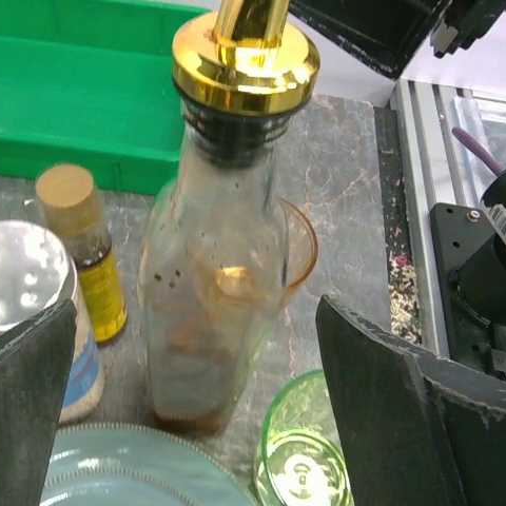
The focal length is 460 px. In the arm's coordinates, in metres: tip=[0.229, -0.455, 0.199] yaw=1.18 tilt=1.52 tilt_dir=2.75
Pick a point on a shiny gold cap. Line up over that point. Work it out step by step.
Shiny gold cap: at (247, 60)
Where the gripper would land: (191, 447)
Error right in the image: about 0.009 m
Error up in the image: about 0.019 m
Image right, in the arm's axes = (cos(yaw), sin(yaw)) = (cos(1.18), sin(1.18)) = (0.381, 0.925)
Image up, in the arm's axes = (-sin(yaw), cos(yaw)) = (-0.925, 0.381)
Move = error right * image right + error up * image up = 0.009 * (0.381, 0.925) + 0.019 * (-0.925, 0.381) = (-0.014, 0.016) m
Target = tip + move = (0.229, -0.455) + (-0.014, 0.016) = (0.215, -0.439) m
Length of the move = sqrt((-0.014)^2 + 0.016^2) = 0.021 m
Lined up before the move (within 0.02 m)? 0.021 >= 0.02, so no
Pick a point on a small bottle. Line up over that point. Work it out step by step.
Small bottle: at (66, 192)
Where the gripper would land: (191, 447)
Error right in the image: about -0.063 m
Error up in the image: about 0.081 m
Image right, in the arm's axes = (cos(yaw), sin(yaw)) = (cos(1.18), sin(1.18)) = (0.381, 0.925)
Image up, in the arm's axes = (-sin(yaw), cos(yaw)) = (-0.925, 0.381)
Move = error right * image right + error up * image up = -0.063 * (0.381, 0.925) + 0.081 * (-0.925, 0.381) = (-0.099, -0.027) m
Target = tip + move = (0.229, -0.455) + (-0.099, -0.027) = (0.130, -0.482) m
Length of the move = sqrt((-0.099)^2 + (-0.027)^2) = 0.103 m
Lined up before the move (within 0.02 m)? 0.103 >= 0.02, so no
